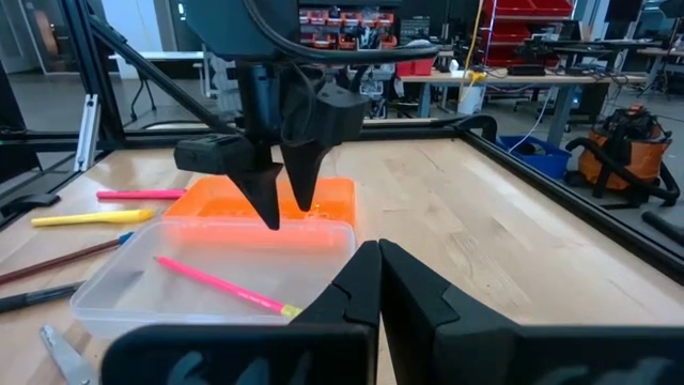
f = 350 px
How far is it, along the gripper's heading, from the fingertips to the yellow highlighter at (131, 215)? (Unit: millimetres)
Approx. 300 millimetres.
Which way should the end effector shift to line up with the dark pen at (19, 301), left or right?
My answer: left.
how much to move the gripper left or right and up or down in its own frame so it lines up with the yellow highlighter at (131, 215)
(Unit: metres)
Move the gripper 0.280 metres to the left and 0.123 metres down.
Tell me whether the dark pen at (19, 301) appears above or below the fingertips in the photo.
The dark pen at (19, 301) appears below the fingertips in the photo.
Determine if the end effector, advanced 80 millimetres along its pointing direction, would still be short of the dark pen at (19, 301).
yep
